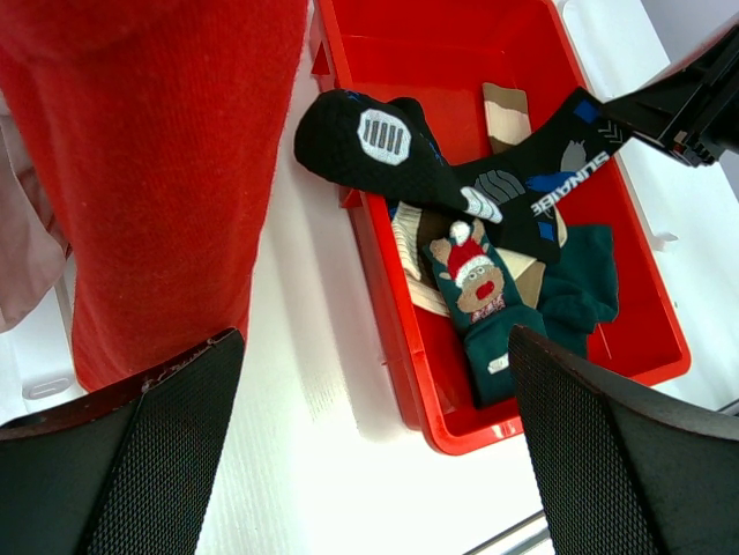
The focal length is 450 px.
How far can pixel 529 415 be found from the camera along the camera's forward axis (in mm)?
129

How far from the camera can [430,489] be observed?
1.221 feet

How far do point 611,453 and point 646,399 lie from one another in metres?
0.016

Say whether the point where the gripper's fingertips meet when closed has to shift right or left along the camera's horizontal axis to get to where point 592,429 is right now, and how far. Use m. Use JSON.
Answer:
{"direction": "right", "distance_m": 0.045}

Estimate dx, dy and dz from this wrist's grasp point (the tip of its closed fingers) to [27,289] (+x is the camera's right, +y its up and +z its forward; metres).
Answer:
(-0.139, 0.014, 0.031)

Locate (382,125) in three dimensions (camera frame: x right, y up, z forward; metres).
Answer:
(0.005, 0.117, 0.344)

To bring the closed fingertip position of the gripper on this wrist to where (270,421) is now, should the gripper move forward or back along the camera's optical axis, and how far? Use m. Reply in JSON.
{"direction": "forward", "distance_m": 0.191}

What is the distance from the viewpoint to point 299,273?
0.383m

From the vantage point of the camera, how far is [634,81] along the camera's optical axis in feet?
2.200

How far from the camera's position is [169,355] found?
125 mm

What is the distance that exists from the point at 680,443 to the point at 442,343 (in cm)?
34.2

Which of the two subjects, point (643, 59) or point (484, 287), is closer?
point (484, 287)

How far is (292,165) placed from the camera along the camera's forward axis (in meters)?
0.410

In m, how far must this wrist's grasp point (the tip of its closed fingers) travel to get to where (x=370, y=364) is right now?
0.240

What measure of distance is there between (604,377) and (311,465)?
0.286m

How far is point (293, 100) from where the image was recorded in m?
0.429

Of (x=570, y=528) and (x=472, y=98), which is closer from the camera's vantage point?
(x=570, y=528)

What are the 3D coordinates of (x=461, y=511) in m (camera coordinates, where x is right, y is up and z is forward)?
(0.071, -0.195, 0.377)

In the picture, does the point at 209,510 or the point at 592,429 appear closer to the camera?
the point at 592,429

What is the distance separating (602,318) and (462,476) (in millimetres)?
192

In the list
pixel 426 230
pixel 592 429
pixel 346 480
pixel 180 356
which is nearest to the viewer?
pixel 592 429

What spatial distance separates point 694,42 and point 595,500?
923 millimetres

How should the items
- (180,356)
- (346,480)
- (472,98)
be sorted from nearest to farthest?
(180,356)
(346,480)
(472,98)

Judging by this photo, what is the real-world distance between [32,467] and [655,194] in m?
0.705

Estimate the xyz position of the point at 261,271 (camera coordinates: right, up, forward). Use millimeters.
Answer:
(-94, 6, 371)

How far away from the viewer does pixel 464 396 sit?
1.312 ft

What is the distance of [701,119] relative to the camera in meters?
0.371
